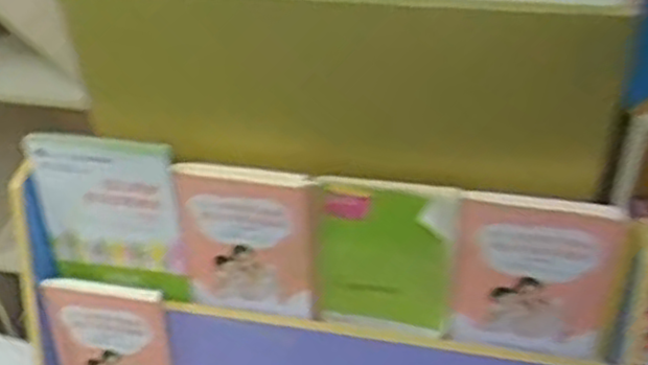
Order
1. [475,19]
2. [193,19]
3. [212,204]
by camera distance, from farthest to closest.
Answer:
1. [212,204]
2. [193,19]
3. [475,19]

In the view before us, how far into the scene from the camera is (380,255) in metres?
1.04

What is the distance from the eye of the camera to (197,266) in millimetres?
1099

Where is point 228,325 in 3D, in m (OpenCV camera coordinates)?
(-0.137, 0.205, 1.127)

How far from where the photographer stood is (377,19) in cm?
87.6

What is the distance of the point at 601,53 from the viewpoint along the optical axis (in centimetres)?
93.3

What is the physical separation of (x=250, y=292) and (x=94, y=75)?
1.202ft

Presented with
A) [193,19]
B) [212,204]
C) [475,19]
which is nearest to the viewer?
[475,19]

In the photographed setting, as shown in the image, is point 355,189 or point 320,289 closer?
point 355,189

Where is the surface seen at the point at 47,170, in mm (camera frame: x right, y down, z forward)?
(-374, -16, 1052)

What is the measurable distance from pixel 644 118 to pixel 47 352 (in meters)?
0.90

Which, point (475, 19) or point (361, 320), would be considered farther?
point (361, 320)

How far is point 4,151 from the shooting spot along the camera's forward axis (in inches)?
51.39

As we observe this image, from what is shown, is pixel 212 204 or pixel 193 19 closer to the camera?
pixel 193 19

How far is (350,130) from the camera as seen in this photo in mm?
1087

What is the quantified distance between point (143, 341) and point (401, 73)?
541mm

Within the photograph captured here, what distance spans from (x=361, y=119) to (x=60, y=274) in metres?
0.48

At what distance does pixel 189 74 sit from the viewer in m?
1.02

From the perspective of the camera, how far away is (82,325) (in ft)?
3.74

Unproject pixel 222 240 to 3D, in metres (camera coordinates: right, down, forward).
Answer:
(-0.139, 0.078, 1.070)

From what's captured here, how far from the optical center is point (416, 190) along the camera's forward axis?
0.96 m

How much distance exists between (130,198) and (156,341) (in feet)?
0.76

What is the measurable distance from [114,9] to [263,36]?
184 millimetres
